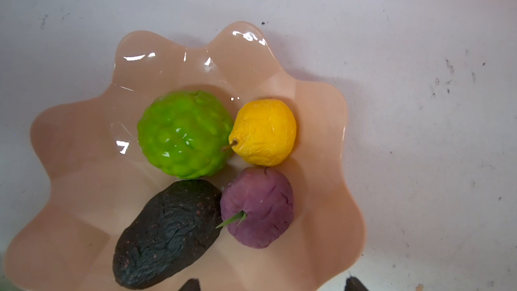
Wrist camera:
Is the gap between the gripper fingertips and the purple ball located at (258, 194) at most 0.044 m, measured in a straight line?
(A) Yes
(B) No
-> (B)
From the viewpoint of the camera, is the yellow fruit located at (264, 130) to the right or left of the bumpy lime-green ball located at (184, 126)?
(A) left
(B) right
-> (B)
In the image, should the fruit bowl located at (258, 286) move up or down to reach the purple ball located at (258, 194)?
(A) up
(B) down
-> (A)
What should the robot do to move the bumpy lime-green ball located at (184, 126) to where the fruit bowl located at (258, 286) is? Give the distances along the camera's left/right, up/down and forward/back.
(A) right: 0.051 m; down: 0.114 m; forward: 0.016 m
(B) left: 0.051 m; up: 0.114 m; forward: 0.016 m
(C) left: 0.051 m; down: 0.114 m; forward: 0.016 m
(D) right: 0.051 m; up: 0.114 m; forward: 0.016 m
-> (A)
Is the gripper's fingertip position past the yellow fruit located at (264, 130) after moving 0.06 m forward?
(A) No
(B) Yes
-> (A)
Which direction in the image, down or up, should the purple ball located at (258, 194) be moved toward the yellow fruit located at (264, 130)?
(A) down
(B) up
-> (B)
